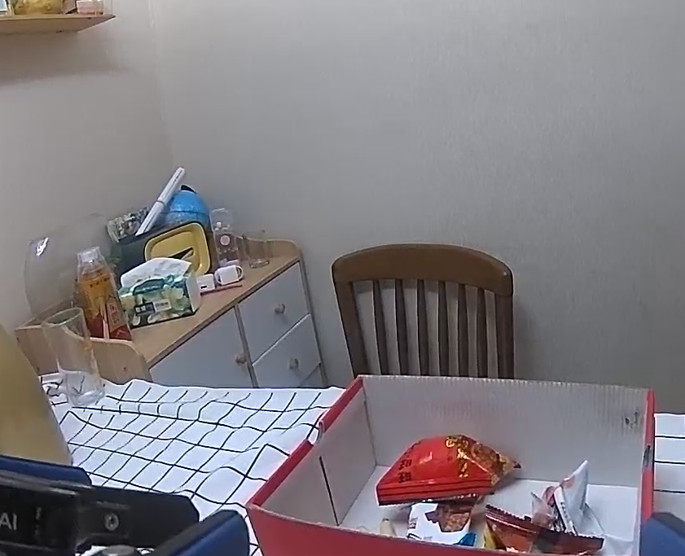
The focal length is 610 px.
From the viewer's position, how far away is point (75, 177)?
1213 millimetres

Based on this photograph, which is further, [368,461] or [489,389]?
[368,461]

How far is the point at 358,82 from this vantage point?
1.260 m

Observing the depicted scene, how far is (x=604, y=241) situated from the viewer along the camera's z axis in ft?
3.803

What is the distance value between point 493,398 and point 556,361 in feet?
2.755

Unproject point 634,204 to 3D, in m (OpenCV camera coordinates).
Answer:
(0.575, -0.163, 1.112)

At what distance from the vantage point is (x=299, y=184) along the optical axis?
54.67 inches

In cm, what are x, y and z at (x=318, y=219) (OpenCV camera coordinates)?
(-5.6, -13.5, 139.6)

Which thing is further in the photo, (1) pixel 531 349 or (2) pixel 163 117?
(2) pixel 163 117

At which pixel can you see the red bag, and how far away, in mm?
[444, 468], 475 mm

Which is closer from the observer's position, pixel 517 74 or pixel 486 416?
pixel 486 416

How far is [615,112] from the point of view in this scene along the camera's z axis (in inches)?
42.27

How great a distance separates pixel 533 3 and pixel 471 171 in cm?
37.6

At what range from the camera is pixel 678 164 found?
104.9 centimetres

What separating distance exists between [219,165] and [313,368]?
54.7 cm

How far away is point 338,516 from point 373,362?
93.7 cm

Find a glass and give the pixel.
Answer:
(73, 354)

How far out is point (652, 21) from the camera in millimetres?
986

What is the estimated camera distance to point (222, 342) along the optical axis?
3.688ft
